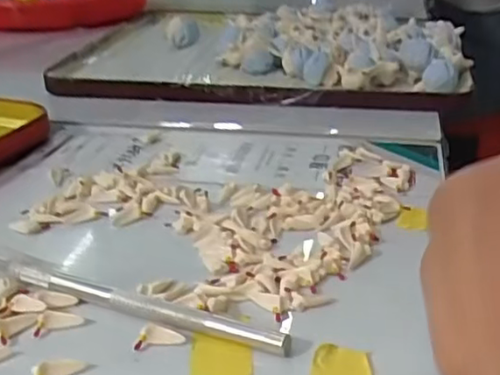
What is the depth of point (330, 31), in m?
0.490
